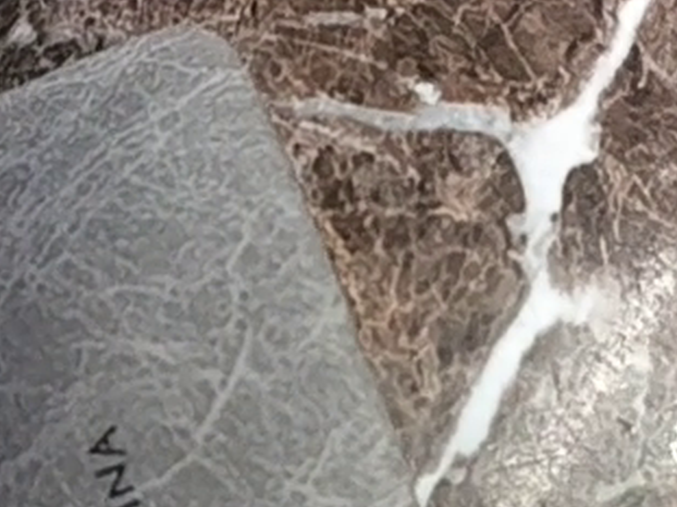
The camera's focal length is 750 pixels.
What's the camera's distance to the spot at (x=617, y=475)? (in cm) Leave out the unit.
11.7
Which sits closer to the camera, the spot at (x=384, y=99) or the spot at (x=55, y=488), in this frame?
spot at (x=55, y=488)
30 cm: is the spot at (x=512, y=388) farther than that from the camera? Reply YES or NO.
NO
Quick one: depth of the spot at (x=493, y=377)? (in cm) Leave out the unit.
11.8
For the log: distance between the spot at (x=493, y=377) and the spot at (x=384, y=99)? (in cm) Leave out the unit.
4.9
